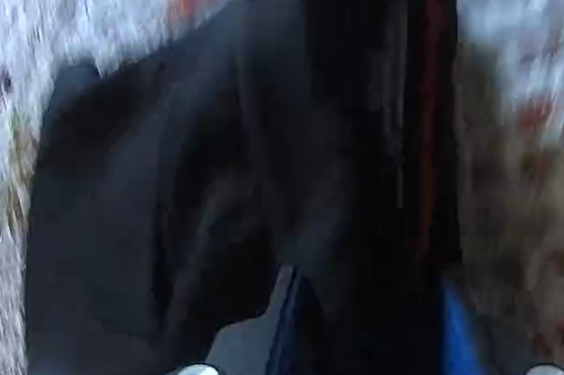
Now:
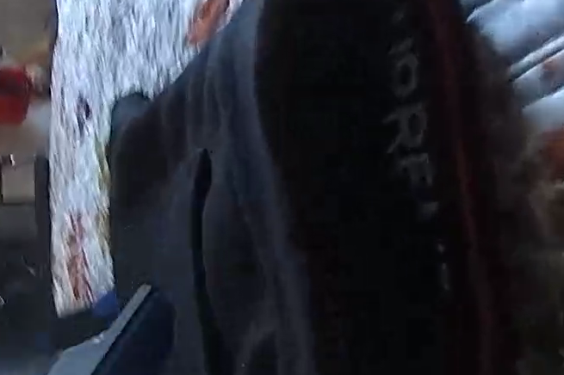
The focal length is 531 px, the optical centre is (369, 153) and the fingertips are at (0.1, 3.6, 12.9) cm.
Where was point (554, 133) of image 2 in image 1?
[527, 99]
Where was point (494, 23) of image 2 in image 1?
[486, 16]
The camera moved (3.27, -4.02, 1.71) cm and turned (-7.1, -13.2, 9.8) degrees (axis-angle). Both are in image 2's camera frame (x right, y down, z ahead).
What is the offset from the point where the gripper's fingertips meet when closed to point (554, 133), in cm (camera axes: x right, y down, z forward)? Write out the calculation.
Same point in image 1: (527, 99)
Lens distortion: small
Corrected for the turn = (527, 99) rotated by (7.1, 13.2, -9.8) degrees = (659, -19)
Parallax in y = -19 − 133 = -152 px
Pixels from centre = -19 − 153 = -172 px
Depth = (focal length × move down − pixels from centre × move ahead) ÷ parallax = (531 × (-4.02) − (-172) × 1.71) ÷ (-152) = (-2134.62 − (-294.12)) ÷ (-152) = -1840.5 ÷ (-152) = 12.1 cm
Right of the camera ≈ 4.4 cm
Down from the camera ≈ -0.5 cm
From the fingertips = (right, down, depth) − fingertips = (4.4, -0.5, 12.1) − (0.1, 3.6, 12.9) = (4.3, -4.1, -0.8) cm
Is that point where the fingertips would close? no
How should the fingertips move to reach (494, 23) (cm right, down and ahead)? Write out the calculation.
Same point in image 1: (486, 16)
Lens distortion: small
Corrected for the turn = (486, 16) rotated by (7.1, 13.2, -9.8) degrees = (597, -103)
Parallax in y = -103 − 23 = -126 px
Pixels from centre = -103 − 153 = -256 px
Depth = (focal length × move down − pixels from centre × move ahead) ÷ parallax = (531 × (-4.02) − (-256) × 1.71) ÷ (-126) = (-2134.62 − (-437.76)) ÷ (-126) = -1696.86 ÷ (-126) = 13.5 cm
Right of the camera ≈ 3.3 cm
Down from the camera ≈ -3.4 cm
From the fingertips = (right, down, depth) − fingertips = (3.3, -3.4, 13.5) − (0.1, 3.6, 12.9) = (3.2, -7.0, 0.6) cm
Is that point where the fingertips would close? no
